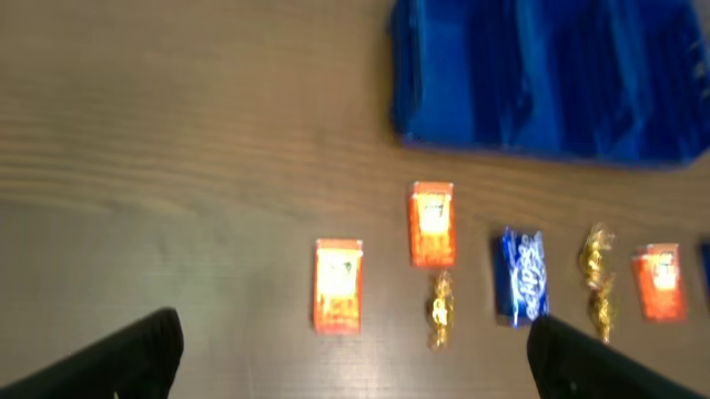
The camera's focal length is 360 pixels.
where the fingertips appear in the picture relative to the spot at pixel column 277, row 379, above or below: above
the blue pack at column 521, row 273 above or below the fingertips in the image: above
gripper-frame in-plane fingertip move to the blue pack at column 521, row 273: right by 13.9 centimetres / down by 12.0 centimetres
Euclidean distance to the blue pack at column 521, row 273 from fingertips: 26.3 centimetres
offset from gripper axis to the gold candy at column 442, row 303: right by 7.1 centimetres / down by 14.3 centimetres
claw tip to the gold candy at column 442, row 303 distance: 23.4 centimetres
